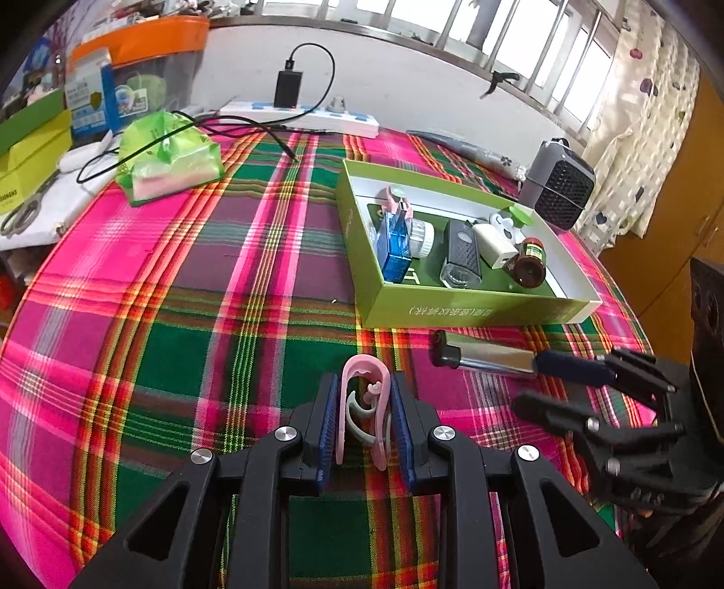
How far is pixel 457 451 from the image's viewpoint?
0.224ft

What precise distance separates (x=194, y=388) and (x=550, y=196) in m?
0.44

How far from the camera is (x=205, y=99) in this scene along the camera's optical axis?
0.43 metres

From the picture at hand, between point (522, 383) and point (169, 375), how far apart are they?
203 millimetres

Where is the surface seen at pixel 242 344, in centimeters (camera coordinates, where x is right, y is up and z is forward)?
(-5.8, -1.8, 12.8)

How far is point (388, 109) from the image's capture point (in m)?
0.53

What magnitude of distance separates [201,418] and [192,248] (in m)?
0.11

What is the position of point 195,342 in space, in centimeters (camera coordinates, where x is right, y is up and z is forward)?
(-8.3, -1.7, 12.1)

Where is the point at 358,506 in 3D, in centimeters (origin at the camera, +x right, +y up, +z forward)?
(-0.1, -8.2, 9.5)

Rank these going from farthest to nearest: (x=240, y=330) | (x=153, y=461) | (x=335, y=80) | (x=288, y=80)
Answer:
(x=335, y=80) → (x=288, y=80) → (x=240, y=330) → (x=153, y=461)

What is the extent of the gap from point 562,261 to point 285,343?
288 millimetres

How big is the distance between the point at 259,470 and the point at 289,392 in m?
0.06

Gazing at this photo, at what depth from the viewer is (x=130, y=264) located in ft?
0.45

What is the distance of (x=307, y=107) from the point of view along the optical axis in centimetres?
36.9

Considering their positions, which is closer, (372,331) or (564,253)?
(372,331)

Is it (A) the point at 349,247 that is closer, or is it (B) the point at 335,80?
(A) the point at 349,247

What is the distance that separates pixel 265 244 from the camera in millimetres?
176

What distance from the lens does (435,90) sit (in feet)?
1.61

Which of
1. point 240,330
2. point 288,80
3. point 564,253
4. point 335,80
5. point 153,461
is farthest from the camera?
point 335,80

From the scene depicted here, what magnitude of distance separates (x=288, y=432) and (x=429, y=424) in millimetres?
45

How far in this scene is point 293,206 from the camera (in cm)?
20.9

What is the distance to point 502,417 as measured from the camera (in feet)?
0.45

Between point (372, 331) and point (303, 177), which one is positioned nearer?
point (372, 331)
